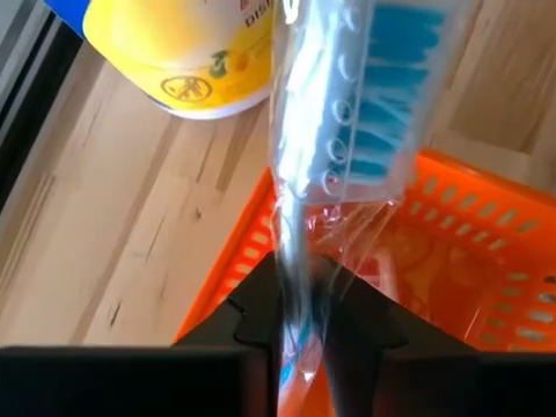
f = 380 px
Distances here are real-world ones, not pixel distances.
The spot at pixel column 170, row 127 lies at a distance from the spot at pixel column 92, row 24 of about 8.7 centimeters.
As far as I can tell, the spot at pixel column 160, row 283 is 20.0 centimeters from the camera.
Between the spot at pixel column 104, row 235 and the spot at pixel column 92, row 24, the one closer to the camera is the spot at pixel column 92, row 24.
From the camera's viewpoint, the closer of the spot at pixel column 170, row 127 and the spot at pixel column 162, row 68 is the spot at pixel column 162, row 68.
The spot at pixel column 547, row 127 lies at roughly 17.5 centimeters from the camera.
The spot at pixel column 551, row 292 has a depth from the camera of 12.8 centimeters.
